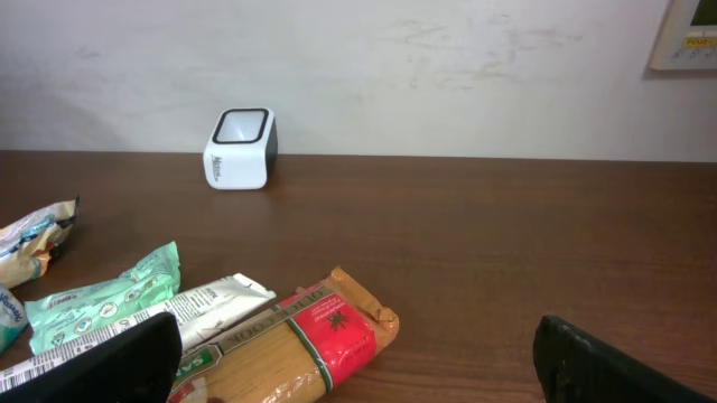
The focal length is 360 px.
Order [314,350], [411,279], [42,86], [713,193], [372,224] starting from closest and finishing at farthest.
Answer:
[314,350] → [411,279] → [372,224] → [713,193] → [42,86]

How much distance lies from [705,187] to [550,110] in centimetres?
22.7

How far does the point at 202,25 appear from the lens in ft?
1.851

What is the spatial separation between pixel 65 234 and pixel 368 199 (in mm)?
354

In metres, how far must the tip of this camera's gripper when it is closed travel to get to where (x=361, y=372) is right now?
0.200

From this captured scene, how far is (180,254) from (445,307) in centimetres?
28.8

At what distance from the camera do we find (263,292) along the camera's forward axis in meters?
0.315

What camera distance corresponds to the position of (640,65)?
0.514m

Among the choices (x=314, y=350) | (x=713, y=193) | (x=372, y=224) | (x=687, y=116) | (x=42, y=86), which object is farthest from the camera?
(x=42, y=86)

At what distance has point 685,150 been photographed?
1.850ft

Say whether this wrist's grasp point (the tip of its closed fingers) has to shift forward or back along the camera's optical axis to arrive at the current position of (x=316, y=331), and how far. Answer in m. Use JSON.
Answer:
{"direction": "forward", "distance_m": 0.166}

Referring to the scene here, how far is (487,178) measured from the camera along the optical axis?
1.772 feet

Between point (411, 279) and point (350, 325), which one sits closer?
point (350, 325)

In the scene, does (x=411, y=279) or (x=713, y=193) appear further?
(x=713, y=193)

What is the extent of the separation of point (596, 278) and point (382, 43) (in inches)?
16.30

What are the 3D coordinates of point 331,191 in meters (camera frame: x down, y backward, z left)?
(-0.012, -0.520, 0.035)

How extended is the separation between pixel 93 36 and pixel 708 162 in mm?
1008

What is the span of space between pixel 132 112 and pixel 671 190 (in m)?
0.863

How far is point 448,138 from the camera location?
0.602m

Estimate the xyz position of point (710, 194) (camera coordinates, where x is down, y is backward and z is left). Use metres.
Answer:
(-0.008, -0.483, -0.476)

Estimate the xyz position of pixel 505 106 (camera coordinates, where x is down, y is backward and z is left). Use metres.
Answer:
(-0.146, -0.565, -0.235)

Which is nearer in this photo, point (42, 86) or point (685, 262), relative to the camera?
point (685, 262)

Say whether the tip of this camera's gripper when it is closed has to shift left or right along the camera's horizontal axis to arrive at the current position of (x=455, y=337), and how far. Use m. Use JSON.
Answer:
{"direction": "right", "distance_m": 0.082}

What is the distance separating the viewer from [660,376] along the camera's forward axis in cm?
6.3

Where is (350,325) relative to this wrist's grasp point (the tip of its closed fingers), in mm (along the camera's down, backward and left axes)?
(58, -175, 4)

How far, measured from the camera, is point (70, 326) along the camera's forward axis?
0.272 meters

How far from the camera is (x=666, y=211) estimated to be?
17.72 inches
